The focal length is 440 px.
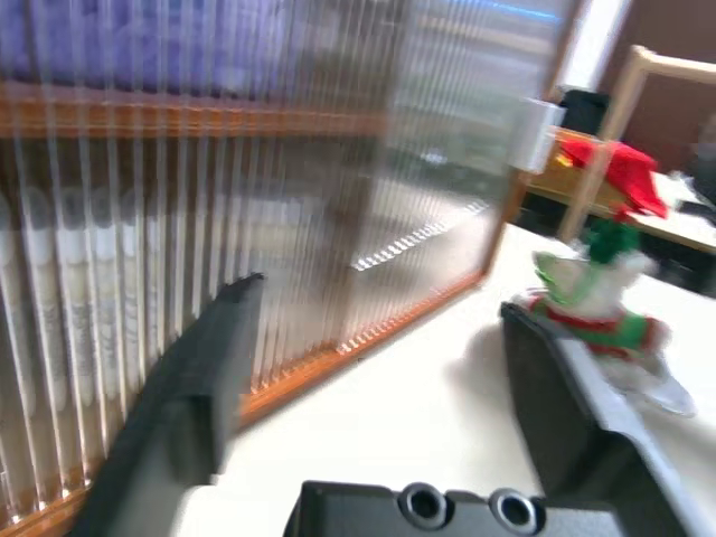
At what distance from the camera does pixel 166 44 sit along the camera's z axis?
133 mm

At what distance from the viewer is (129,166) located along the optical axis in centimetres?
14.1

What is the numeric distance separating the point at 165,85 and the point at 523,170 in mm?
343

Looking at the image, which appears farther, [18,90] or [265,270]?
[265,270]

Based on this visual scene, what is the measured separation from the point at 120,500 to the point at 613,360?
359 millimetres

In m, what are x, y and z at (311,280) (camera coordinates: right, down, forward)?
(-0.024, 0.005, 0.234)

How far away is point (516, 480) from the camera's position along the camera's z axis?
24.9cm

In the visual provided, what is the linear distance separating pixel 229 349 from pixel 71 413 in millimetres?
121

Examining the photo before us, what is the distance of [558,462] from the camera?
0.283ft

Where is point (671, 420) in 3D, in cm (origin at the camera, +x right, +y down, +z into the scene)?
(23.1, 11.0, 31.7)

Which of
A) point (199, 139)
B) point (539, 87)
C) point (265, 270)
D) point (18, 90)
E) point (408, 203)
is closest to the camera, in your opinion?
point (18, 90)

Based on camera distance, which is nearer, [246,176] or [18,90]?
[18,90]

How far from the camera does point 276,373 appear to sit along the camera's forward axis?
0.820 feet

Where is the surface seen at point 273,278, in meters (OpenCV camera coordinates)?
(-0.040, 0.004, 0.212)

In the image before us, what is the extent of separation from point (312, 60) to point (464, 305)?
0.968 feet

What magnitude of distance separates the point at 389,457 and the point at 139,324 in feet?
0.51

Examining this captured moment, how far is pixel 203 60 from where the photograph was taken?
14.3 centimetres

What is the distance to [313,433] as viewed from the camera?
25.3 centimetres

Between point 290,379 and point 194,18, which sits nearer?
point 194,18

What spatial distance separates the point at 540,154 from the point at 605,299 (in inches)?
5.77

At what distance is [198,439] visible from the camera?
2.99 inches

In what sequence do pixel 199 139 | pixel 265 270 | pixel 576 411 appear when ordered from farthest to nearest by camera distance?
1. pixel 265 270
2. pixel 199 139
3. pixel 576 411

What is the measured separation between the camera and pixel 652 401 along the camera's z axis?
1.045ft
